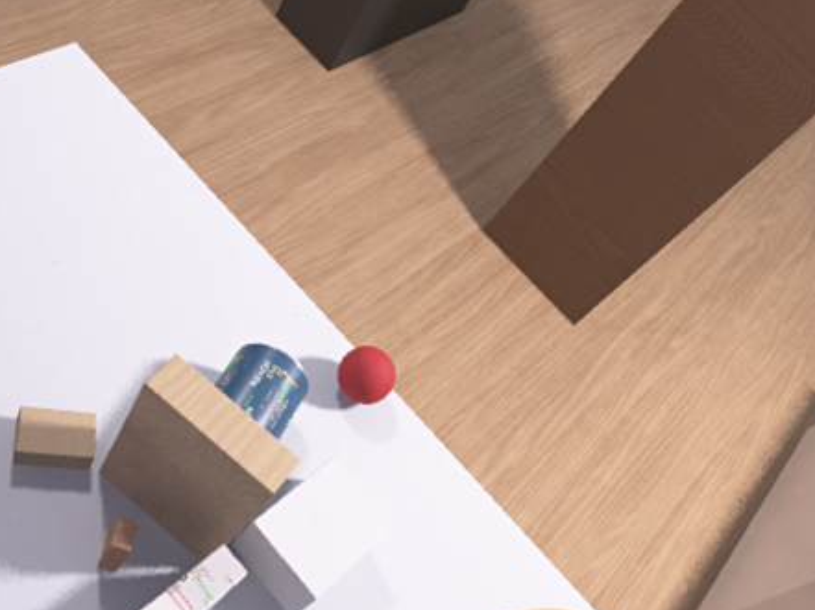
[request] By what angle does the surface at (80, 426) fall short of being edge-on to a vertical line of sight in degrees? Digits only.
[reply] 90
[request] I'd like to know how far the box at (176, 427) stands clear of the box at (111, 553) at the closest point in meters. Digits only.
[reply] 0.031
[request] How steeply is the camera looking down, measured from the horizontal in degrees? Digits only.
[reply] 46
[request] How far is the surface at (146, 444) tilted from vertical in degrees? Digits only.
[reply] 0
